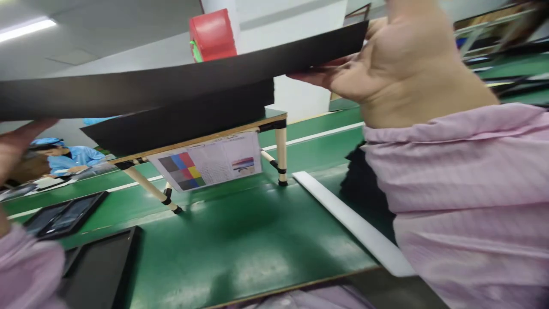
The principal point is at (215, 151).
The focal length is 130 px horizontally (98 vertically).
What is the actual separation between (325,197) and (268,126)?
1.267ft

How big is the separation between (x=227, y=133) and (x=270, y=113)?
15.2 cm

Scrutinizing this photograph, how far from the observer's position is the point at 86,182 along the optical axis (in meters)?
1.492

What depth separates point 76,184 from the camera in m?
1.497

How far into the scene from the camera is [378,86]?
13.5 cm

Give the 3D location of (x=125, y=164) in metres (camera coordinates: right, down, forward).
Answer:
(-0.254, 0.049, 0.376)

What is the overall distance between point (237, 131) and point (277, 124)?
0.109 metres

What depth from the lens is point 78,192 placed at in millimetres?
1602

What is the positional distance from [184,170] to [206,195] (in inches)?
11.88

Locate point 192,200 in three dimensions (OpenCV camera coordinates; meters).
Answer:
(-0.123, 0.345, 0.700)

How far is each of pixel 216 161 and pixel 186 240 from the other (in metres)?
0.431

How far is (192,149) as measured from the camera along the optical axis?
1.203 feet

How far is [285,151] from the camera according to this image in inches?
16.89

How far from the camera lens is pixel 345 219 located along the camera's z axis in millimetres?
384

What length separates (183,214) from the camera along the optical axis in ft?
1.922

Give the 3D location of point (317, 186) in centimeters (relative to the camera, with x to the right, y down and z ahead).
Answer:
(37.4, 17.6, 49.3)

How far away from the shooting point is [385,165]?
0.149 meters

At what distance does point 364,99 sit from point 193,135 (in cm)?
30.1
